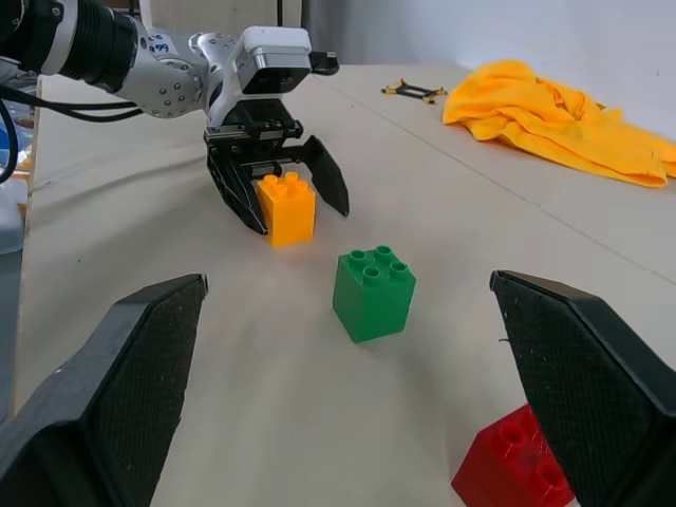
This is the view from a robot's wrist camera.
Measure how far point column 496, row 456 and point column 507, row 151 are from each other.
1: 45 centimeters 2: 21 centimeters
1
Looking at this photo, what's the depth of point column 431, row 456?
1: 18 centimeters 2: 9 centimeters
1
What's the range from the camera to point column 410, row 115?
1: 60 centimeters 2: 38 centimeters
1
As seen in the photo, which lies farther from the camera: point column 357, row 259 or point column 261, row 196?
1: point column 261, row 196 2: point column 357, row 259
1
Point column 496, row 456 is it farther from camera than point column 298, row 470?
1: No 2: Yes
1
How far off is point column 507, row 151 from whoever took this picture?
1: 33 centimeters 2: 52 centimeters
2
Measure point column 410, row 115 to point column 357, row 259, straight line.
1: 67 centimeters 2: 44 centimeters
2
